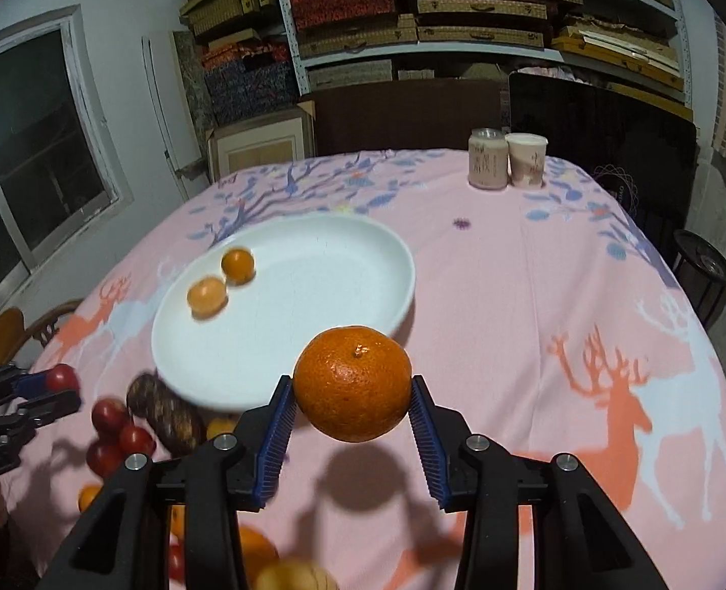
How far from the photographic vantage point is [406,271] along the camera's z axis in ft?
0.88

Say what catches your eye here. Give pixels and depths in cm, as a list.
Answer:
- orange (352, 383): 9.9 cm

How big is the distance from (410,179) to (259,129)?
1.19 metres

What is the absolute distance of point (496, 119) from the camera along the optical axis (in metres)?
1.07

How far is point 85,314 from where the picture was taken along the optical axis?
1.128 ft

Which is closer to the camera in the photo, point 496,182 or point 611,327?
point 611,327

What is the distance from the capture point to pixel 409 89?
1.11 metres

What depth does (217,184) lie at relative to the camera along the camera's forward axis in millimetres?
685

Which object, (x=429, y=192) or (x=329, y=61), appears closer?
(x=429, y=192)

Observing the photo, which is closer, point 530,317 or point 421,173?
point 530,317

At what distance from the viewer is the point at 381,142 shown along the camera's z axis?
1.28m

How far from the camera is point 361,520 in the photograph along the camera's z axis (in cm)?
14.5

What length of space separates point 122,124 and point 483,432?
1691 millimetres

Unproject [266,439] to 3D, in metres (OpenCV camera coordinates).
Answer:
(-0.026, 0.039, 0.074)

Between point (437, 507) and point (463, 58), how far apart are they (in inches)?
59.32

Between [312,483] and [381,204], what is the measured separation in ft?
1.25

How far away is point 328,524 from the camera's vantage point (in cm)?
14.5

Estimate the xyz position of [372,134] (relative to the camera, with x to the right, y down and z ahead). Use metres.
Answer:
(0.045, -0.717, 1.267)
